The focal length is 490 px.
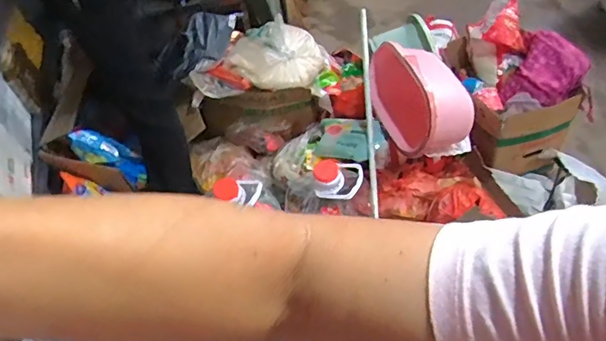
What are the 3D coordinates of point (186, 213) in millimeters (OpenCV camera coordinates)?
(-52, 19, 223)

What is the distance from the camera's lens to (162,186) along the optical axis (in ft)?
5.563

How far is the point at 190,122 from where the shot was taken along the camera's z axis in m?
1.629

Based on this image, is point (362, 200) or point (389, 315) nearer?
point (389, 315)

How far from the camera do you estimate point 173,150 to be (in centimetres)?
163.7

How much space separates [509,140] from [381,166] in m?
0.413

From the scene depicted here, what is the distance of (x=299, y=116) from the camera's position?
5.517 feet

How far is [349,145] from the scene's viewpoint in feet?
5.112

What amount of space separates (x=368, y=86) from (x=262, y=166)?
1.406ft

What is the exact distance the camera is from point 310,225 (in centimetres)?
25.6

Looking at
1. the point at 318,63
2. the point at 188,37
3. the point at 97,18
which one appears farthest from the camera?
the point at 318,63

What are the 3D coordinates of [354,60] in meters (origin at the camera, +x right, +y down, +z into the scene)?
(0.193, -0.409, 1.848)

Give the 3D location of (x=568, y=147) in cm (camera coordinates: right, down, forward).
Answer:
(97.3, -8.6, 176.4)

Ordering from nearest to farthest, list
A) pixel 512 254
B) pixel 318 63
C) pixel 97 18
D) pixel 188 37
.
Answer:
pixel 512 254 < pixel 97 18 < pixel 188 37 < pixel 318 63

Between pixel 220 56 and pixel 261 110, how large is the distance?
0.212 meters

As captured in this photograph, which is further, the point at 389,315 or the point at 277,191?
the point at 277,191

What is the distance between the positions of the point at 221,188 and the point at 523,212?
0.972 meters

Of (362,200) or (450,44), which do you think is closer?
(362,200)

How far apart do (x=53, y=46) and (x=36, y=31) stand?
8.0 centimetres

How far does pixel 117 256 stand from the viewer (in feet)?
0.660

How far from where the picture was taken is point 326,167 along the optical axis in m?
1.264

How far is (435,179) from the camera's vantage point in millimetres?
1533

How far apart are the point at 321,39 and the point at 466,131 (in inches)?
34.61
